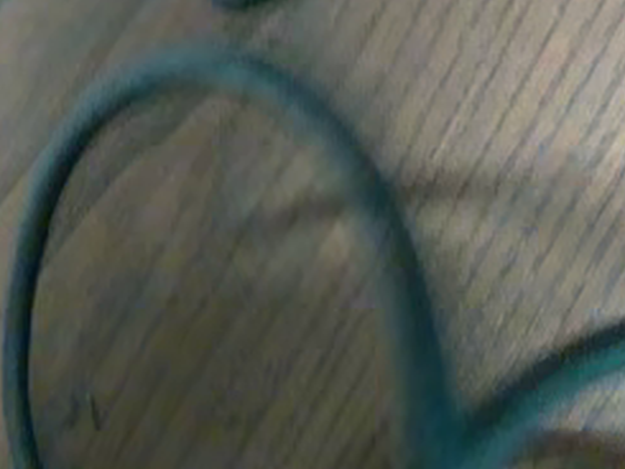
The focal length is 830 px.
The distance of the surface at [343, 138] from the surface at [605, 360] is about 0.054m.
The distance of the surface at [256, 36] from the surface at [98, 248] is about 0.046m.
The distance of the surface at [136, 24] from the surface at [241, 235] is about 0.044m.
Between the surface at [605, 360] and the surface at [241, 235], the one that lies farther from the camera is the surface at [241, 235].
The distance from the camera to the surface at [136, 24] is 0.152m.
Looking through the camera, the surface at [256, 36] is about 0.145m away.
